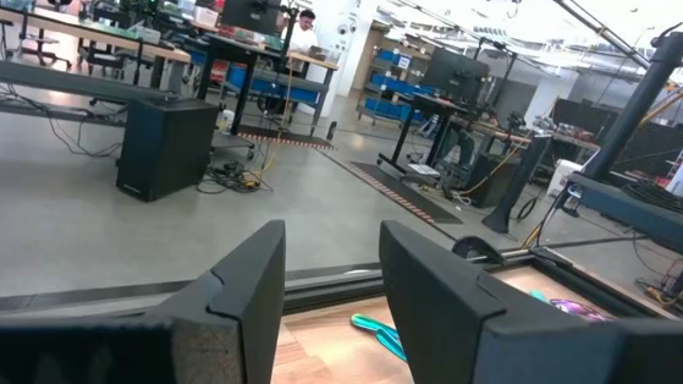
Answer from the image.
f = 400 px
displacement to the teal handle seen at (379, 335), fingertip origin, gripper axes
Should be 7.3 cm to the right, 24.5 cm down and 22.5 cm forward.

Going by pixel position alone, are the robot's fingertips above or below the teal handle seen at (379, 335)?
The robot's fingertips appear above the teal handle seen at (379, 335) in the photo.

